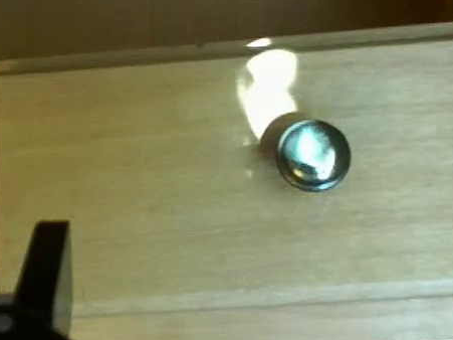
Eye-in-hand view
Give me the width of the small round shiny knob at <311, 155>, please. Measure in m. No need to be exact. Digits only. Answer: 0.02
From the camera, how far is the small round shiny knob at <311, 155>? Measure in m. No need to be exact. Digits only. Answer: 0.22
